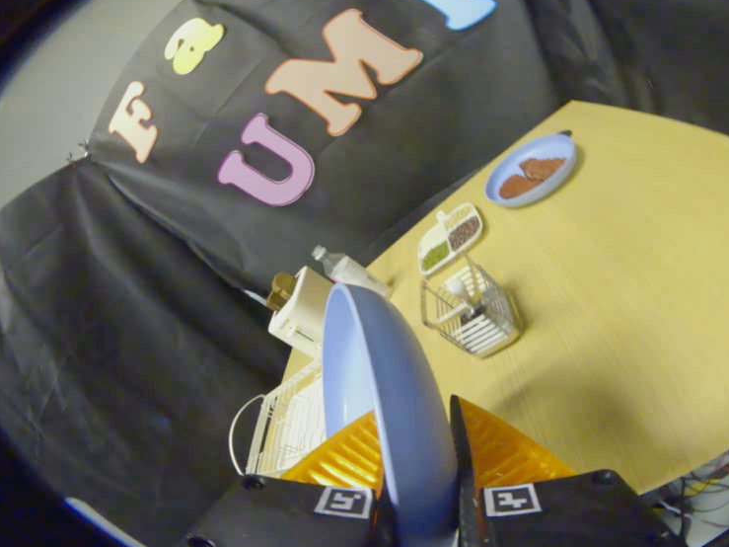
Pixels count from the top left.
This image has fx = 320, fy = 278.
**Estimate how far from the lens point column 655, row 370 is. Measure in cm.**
18.1 cm

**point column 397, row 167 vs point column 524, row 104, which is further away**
Point column 397, row 167

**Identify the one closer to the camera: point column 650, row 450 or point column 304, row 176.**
Point column 650, row 450

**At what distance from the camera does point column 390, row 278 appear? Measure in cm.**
79.2 cm

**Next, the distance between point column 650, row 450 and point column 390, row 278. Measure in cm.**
68.9 cm

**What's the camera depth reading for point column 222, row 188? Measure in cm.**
100.2 cm

